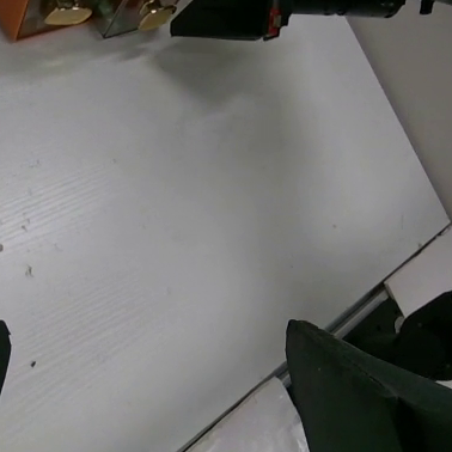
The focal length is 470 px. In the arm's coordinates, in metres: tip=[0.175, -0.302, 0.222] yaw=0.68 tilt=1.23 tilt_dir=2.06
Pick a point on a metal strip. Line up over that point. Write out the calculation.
Metal strip: pixel (339, 322)
Where the gripper would land: (12, 380)
Error right in the picture ≈ 0.335 m
Error up in the picture ≈ 0.074 m
Picture right, in the arm's axes = (cos(yaw), sin(yaw)) = (cos(0.68), sin(0.68)) = (0.778, 0.629)
Picture up, in the arm's axes = (-sin(yaw), cos(yaw)) = (-0.629, 0.778)
Move = error right · picture right + error up · picture up = 0.335 · (0.778, 0.629) + 0.074 · (-0.629, 0.778) = (0.214, 0.268) m
Target = tip + move = (0.175, -0.302) + (0.214, 0.268) = (0.389, -0.034) m
Length of the move = √(0.214² + 0.268²) = 0.343 m
Lined up before the move (within 0.02 m)? 0.343 ≥ 0.02, so no
